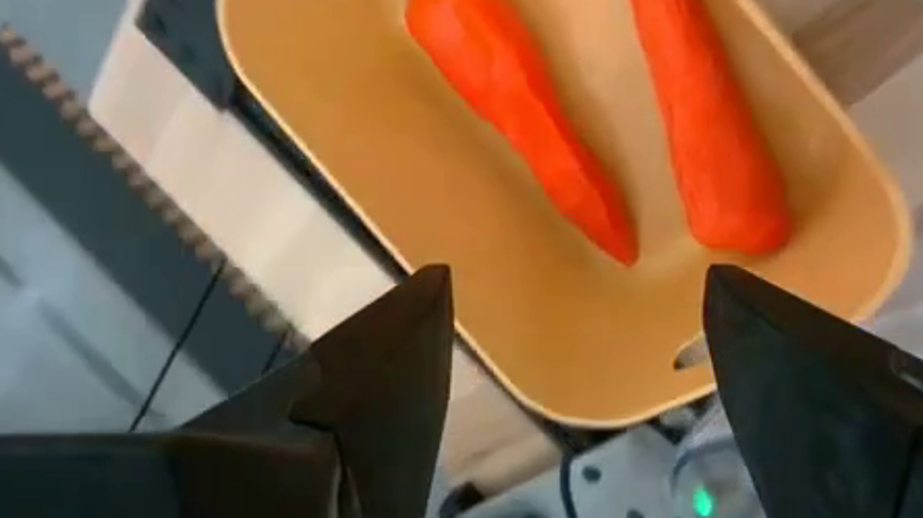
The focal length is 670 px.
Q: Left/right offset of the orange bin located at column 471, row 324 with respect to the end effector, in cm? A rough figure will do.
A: left by 3
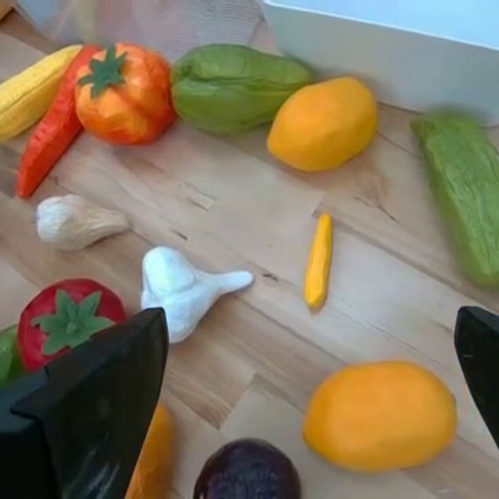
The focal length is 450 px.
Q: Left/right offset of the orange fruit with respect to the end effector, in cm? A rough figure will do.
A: right by 4
